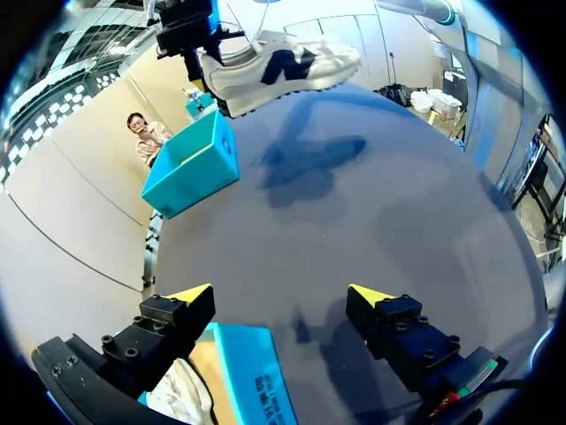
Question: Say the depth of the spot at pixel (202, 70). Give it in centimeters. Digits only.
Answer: 21

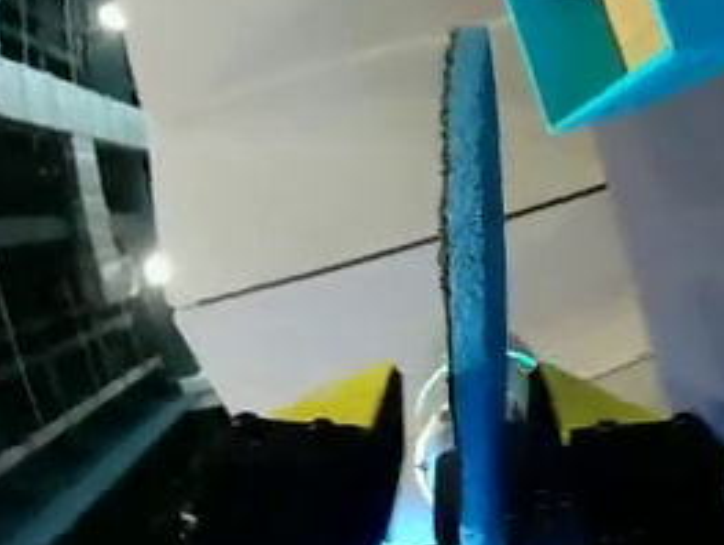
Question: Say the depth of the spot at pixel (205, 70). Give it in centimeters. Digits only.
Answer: 183

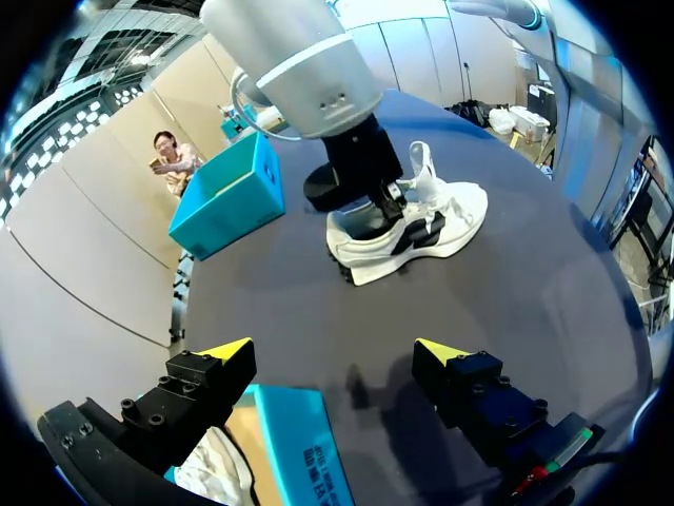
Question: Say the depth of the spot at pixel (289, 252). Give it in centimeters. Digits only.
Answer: 46

